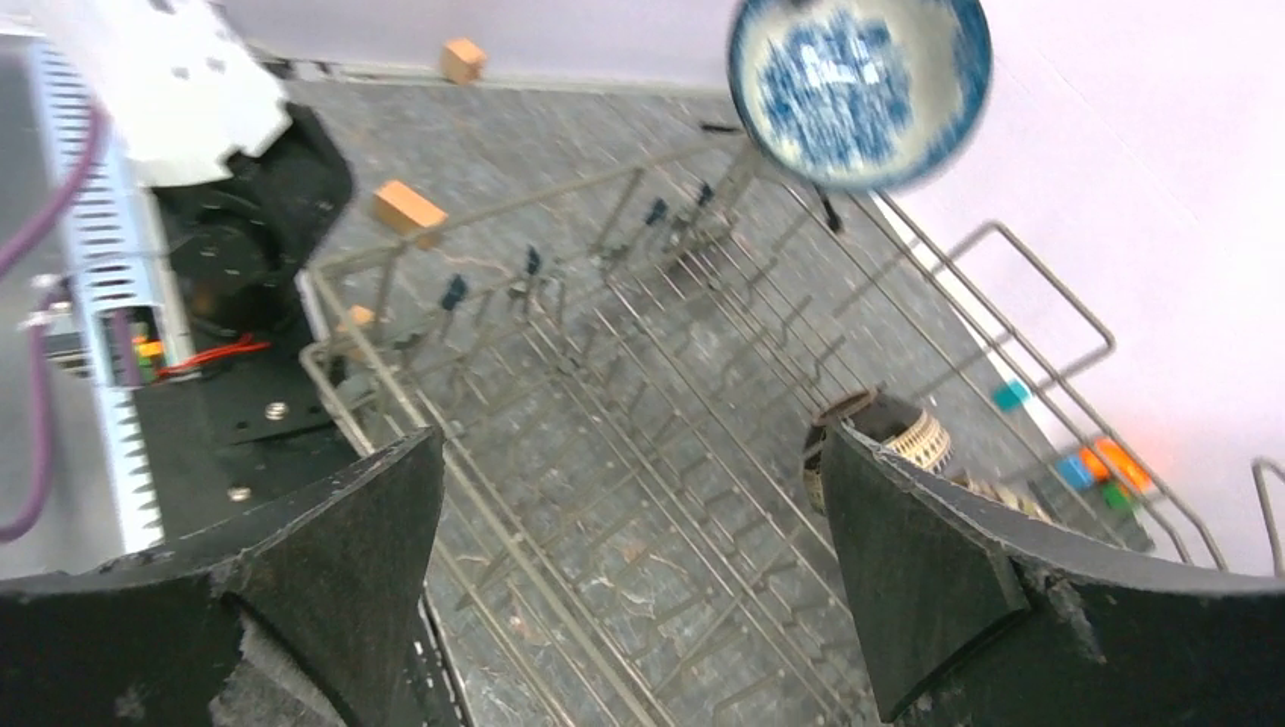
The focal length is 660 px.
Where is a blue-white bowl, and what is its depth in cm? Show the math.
Position in the image: (858, 74)
Edges: (732, 96), (985, 96)
Size in pixels = 985 − 732 = 253 px
Real size ≈ 11.7 cm
Distance from the camera = focal length × real size ÷ size in pixels = 660 × 11.7 ÷ 253 = 30.5 cm
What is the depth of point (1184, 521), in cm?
69.9
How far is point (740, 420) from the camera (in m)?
0.570
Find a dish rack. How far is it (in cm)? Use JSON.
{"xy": [626, 324], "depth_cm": 57.1}
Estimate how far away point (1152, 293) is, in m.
0.681
